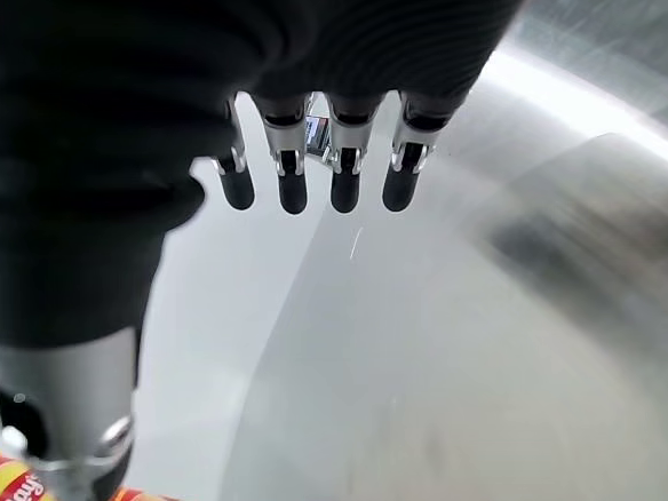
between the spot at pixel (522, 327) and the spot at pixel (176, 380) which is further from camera The spot at pixel (176, 380).
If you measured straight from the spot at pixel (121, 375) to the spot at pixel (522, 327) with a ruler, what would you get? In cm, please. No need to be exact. 26 cm.
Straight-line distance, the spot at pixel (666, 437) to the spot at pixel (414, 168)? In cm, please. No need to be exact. 20 cm.
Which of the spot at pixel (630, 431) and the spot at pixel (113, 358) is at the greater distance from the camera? The spot at pixel (630, 431).
